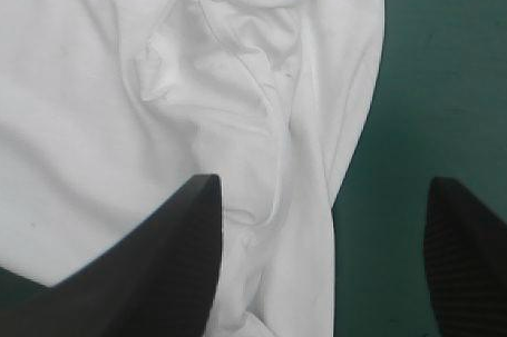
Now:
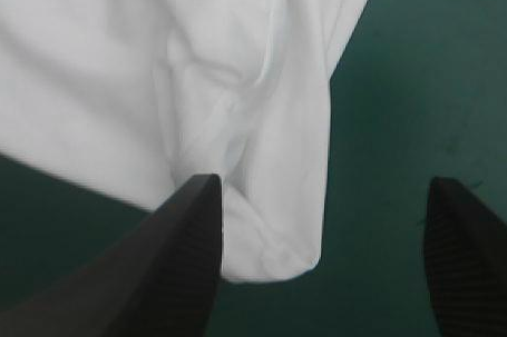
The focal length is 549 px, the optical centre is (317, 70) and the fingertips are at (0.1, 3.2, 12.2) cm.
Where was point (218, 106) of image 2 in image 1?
[237, 243]
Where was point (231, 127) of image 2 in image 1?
[248, 261]
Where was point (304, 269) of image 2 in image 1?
out of view
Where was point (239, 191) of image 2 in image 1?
[258, 318]
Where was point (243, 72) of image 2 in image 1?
[256, 214]
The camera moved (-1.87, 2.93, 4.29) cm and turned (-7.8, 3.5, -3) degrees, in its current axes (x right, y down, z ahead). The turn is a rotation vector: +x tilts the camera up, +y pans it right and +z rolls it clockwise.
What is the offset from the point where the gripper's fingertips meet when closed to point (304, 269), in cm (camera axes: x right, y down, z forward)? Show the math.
Same point in image 1: out of view, so can't triangulate
Estimated depth ~ 27.7 cm
Right of the camera = (x - centre x) * depth / focal length = (304 - 317) * 27.7 / 549 = -0.7 cm
Down from the camera = (y - centre y) * depth / focal length = (269 - 70) * 27.7 / 549 = 10.0 cm
From the fingertips = (right, down, depth) - fingertips = (-0.7, 10.0, 27.7) - (0.1, 3.2, 12.2) = (-0.8, 6.8, 15.5) cm
Between the fingers? no
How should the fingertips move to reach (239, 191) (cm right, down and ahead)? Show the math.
Same point in image 1: (258, 318)
Lens distortion: small, but the parallax is too slight for a reliable depth
Estimated depth ~ 27.0 cm
Right of the camera = (x - centre x) * depth / focal length = (239 - 317) * 27.0 / 549 = -3.8 cm
Down from the camera = (y - centre y) * depth / focal length = (191 - 70) * 27.0 / 549 = 6.0 cm
From the fingertips = (right, down, depth) - fingertips = (-3.8, 6.0, 27.0) - (0.1, 3.2, 12.2) = (-3.9, 2.8, 14.8) cm
Between the fingers? no
